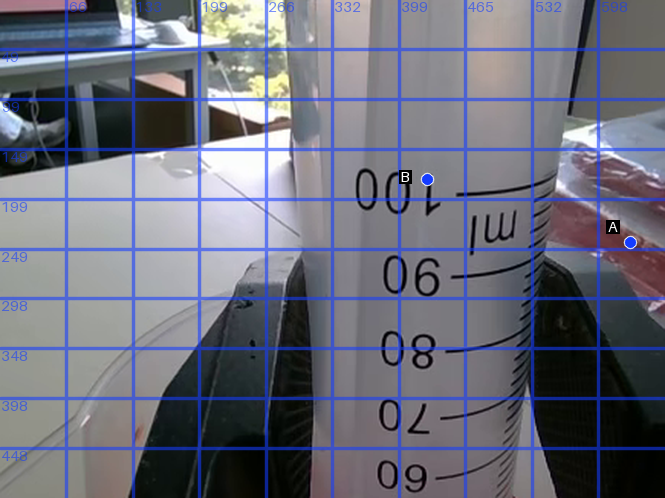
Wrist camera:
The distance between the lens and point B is 0.068 meters.
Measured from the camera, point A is 0.323 meters away.
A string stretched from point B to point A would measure 0.296 meters.
